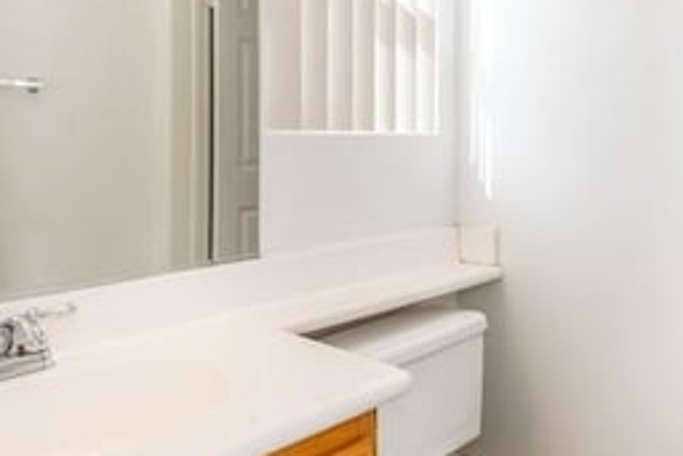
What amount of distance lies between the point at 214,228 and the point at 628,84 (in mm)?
970

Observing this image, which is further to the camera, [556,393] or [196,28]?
[556,393]

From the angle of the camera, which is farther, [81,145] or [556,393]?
[556,393]

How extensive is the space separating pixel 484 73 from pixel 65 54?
0.99 metres

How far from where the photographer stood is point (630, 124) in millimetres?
1588

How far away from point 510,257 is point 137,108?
3.22 ft

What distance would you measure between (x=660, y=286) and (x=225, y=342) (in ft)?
3.10

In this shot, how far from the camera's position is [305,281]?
1.74m

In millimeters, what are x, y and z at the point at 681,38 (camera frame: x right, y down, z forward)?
(762, -422, 1459)

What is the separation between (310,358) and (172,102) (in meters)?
0.61

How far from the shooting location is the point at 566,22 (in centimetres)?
168

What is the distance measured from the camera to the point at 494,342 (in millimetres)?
1994

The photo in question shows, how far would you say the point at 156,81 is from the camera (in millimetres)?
1523

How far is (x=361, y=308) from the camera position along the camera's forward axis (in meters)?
1.65

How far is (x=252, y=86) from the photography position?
163 centimetres

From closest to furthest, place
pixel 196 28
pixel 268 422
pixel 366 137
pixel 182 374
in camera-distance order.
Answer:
pixel 268 422 → pixel 182 374 → pixel 196 28 → pixel 366 137

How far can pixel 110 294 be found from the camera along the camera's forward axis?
1467 millimetres

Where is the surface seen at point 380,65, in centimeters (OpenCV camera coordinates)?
(10, -42, 182)

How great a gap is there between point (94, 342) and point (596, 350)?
109 centimetres

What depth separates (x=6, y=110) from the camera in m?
1.38

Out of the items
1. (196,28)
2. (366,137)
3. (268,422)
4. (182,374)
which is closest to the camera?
(268,422)

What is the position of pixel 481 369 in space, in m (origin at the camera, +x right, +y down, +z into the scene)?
(0.36, 0.35, 1.85)

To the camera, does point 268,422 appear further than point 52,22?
No
